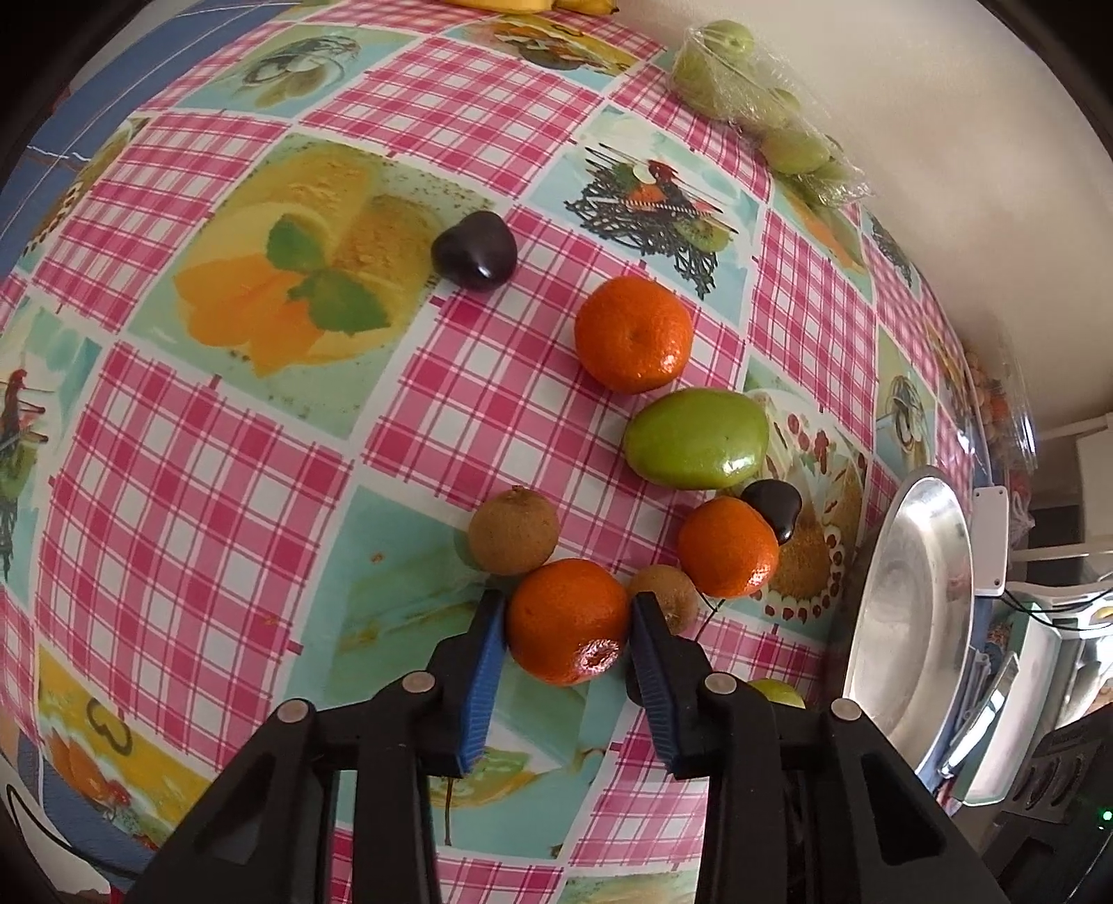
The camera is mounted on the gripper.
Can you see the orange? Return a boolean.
true
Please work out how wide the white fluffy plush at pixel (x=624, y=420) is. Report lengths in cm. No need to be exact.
can't see any white fluffy plush
